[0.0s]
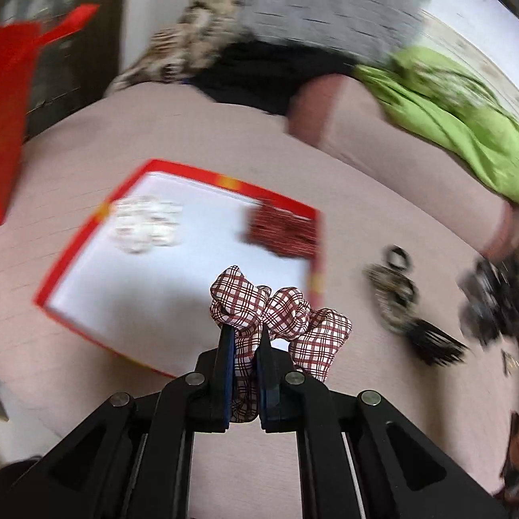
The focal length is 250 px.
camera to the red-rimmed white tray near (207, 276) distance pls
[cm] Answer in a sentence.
Measured from the camera, the red-rimmed white tray near (207, 276) is 26.1cm away.
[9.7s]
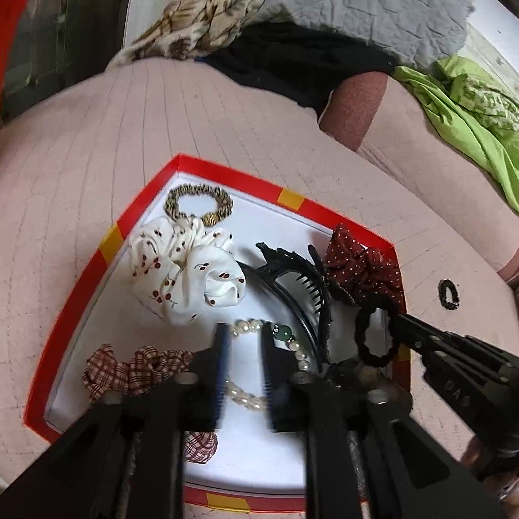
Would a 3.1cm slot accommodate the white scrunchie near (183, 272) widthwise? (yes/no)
no
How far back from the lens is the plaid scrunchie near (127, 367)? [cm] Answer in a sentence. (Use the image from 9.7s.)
The plaid scrunchie near (127, 367) appears at a camera distance of 11.2cm.
